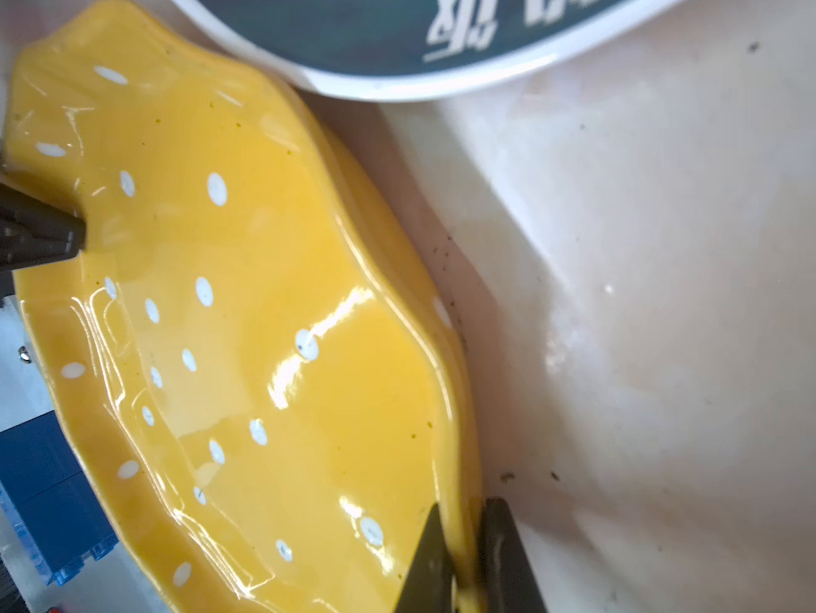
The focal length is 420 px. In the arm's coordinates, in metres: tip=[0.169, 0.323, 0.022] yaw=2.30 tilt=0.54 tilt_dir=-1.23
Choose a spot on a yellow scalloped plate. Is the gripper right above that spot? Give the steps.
Yellow scalloped plate: pixel (251, 359)
Where the gripper would land: (480, 493)
Offset right in the image ≈ -0.073 m
Offset up in the image ≈ 0.020 m
Image right, in the arm's axes = (cos(yaw), sin(yaw)) = (cos(2.30), sin(2.30)) = (-0.666, 0.746)
Image up, in the arm's axes = (-sin(yaw), cos(yaw)) = (-0.746, -0.666)
Move = offset right × image right + offset up × image up = -0.073 × (-0.666, 0.746) + 0.020 × (-0.746, -0.666) = (0.034, -0.068) m
Goal = tip + move = (0.169, 0.323) + (0.034, -0.068) = (0.203, 0.255) m
Distance to move = √(0.034² + (-0.068)²) = 0.076 m
Lined up (within 0.02 m)? 0.076 ≥ 0.02, so no
